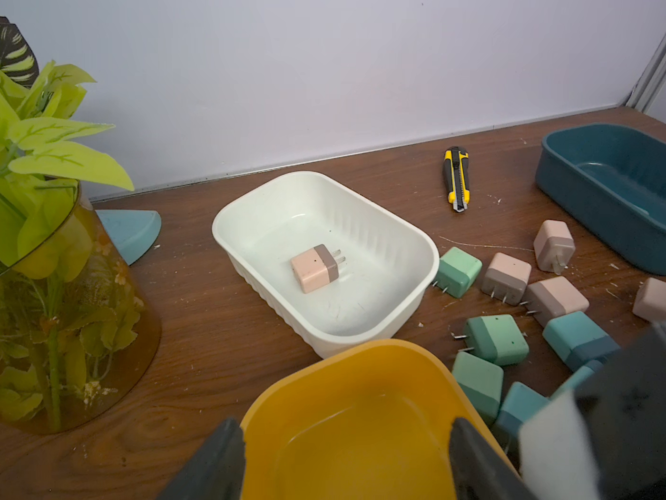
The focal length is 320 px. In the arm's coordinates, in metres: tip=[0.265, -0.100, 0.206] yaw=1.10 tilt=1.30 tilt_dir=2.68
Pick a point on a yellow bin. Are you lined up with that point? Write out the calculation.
Yellow bin: at (348, 428)
Going straight down, the gripper lands: below the picture
Error right in the picture ≈ 0.000 m
Error up in the picture ≈ 0.065 m
Picture right, in the arm's axes = (cos(yaw), sin(yaw)) = (cos(1.10), sin(1.10)) = (0.454, 0.891)
Picture up, in the arm's axes = (-sin(yaw), cos(yaw)) = (-0.891, 0.454)
Move = error right × picture right + error up × picture up = 0.000 × (0.454, 0.891) + 0.065 × (-0.891, 0.454) = (-0.058, 0.030) m
Goal = tip + move = (0.265, -0.100) + (-0.058, 0.030) = (0.207, -0.070) m
Distance to move = √((-0.058)² + 0.030²) = 0.065 m
Lined up (within 0.02 m)? 0.065 ≥ 0.02, so no
